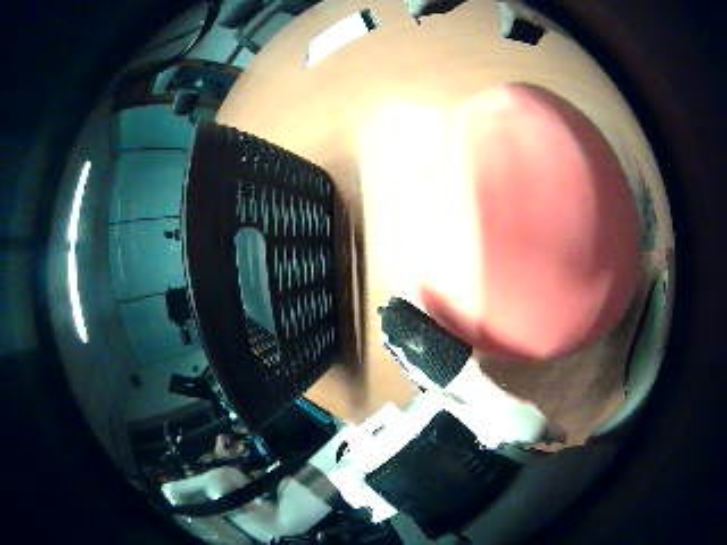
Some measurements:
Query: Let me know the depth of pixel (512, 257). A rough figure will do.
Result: Around 10 cm.
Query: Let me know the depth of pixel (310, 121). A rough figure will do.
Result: Around 18 cm.
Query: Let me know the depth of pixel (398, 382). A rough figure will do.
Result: Around 17 cm.
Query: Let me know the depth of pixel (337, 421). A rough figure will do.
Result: Around 29 cm.
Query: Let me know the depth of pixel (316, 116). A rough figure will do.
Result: Around 17 cm.
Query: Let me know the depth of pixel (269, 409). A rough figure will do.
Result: Around 11 cm.
